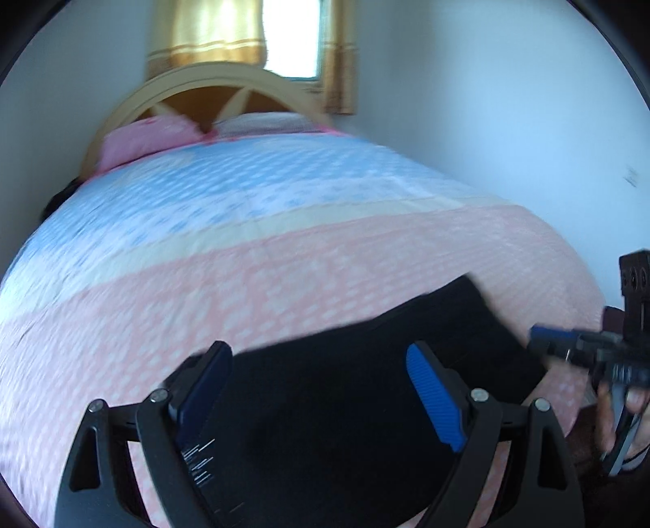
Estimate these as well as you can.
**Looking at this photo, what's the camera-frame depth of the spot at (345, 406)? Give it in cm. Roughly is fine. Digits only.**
16

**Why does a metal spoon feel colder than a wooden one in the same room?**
Metal conducts heat away from your skin faster than wood does.

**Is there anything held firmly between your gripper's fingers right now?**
No, your fingers are open, with black fabric lying on the bed between and beyond them.

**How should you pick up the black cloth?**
Pinch an edge and lift gently.

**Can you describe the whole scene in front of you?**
You are facing a bed in a pale-walled room, with a patterned pink and blue cover, pillows and a rounded headboard below a window with yellowish curtains. A piece of black fabric lies near the foot of the bed. At the right, a person's hand is holding another gripper device.

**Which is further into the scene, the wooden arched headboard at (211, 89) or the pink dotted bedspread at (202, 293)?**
wooden arched headboard

